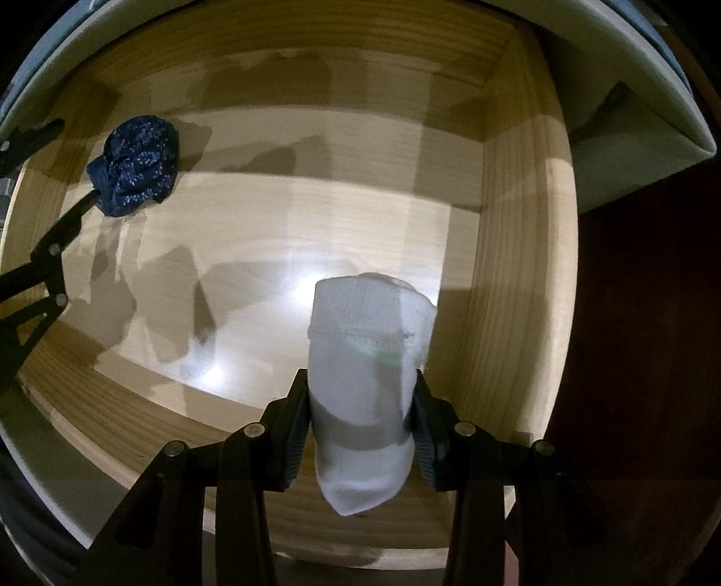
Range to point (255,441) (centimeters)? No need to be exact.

The camera is separated from point (255,441) by 7 cm.

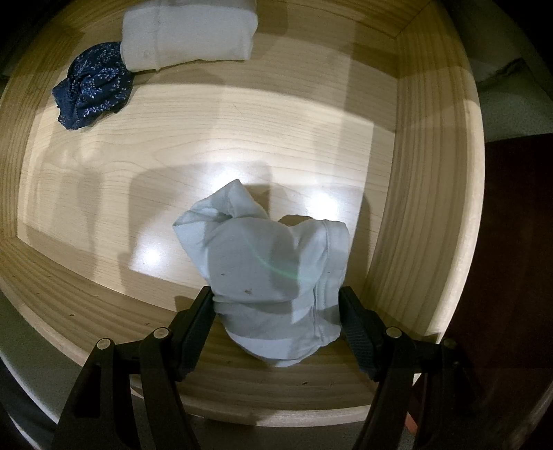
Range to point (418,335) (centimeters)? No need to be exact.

The camera is separated from point (418,335) by 8 cm.

